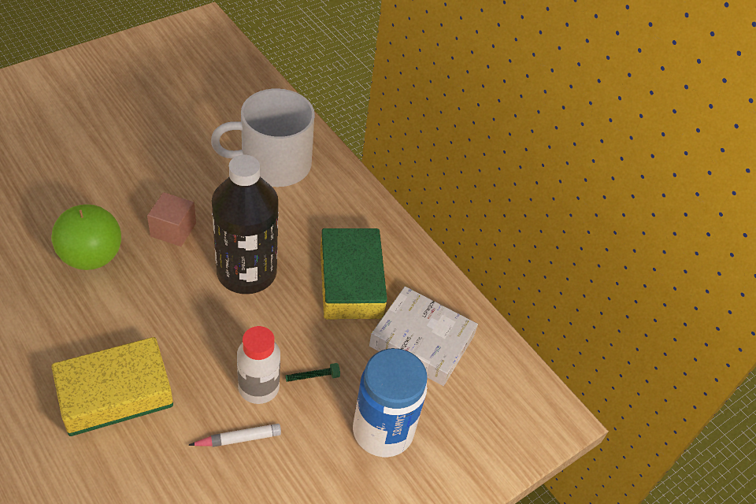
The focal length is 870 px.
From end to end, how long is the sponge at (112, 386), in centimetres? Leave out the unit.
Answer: 10
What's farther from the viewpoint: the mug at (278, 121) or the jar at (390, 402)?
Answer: mug
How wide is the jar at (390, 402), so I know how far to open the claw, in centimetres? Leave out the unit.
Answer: 6
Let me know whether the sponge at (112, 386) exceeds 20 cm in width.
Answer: No.
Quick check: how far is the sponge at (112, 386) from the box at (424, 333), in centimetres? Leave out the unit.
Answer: 32
